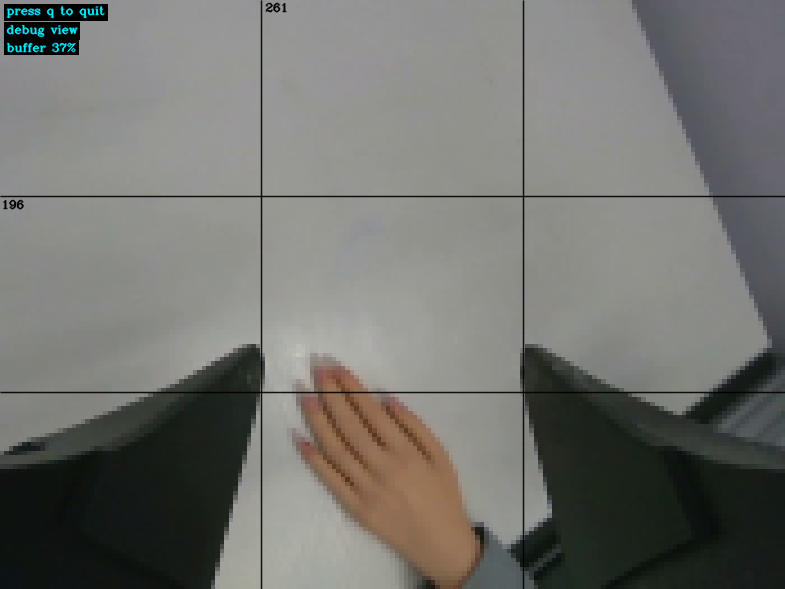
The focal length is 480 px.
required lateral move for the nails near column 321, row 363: left
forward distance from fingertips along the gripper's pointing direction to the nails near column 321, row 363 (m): 0.119
